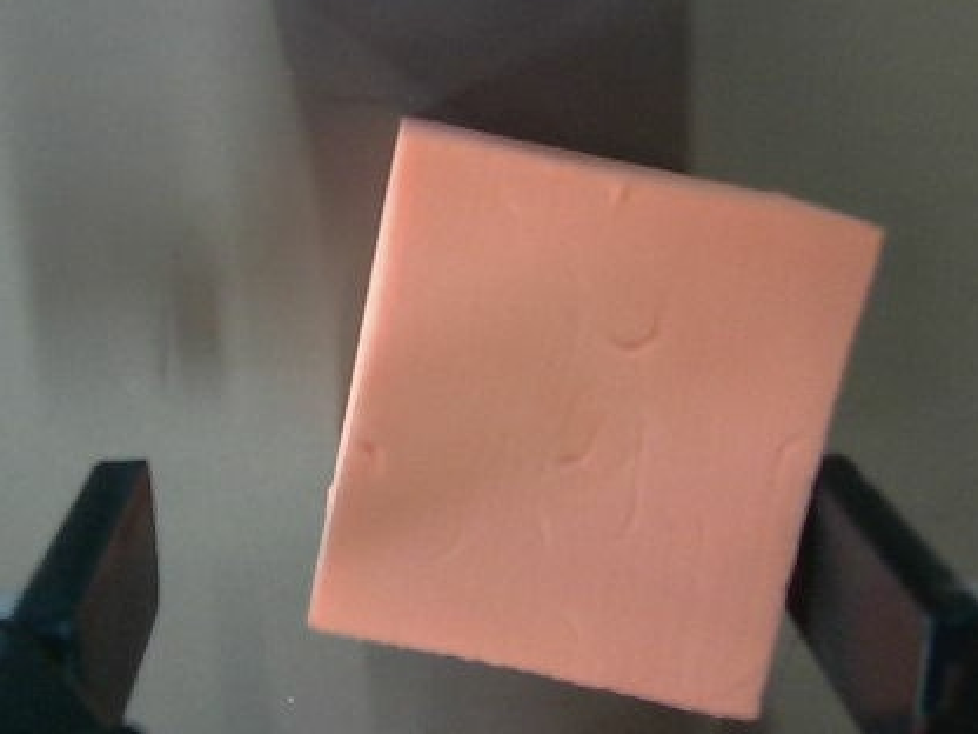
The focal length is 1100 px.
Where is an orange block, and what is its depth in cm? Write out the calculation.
Pixel: (603, 354)
Endpoints: (537, 671), (643, 170)
Apparent size = sqrt((643 - 537)^2 + (671 - 170)^2) = 512 px
True size ≈ 6.5 cm
Distance from the camera = focal length * true size / apparent size = 1100 * 6.5 / 512 = 14.0 cm
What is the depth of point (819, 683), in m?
0.212
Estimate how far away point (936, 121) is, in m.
0.196
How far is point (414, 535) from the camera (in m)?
0.140
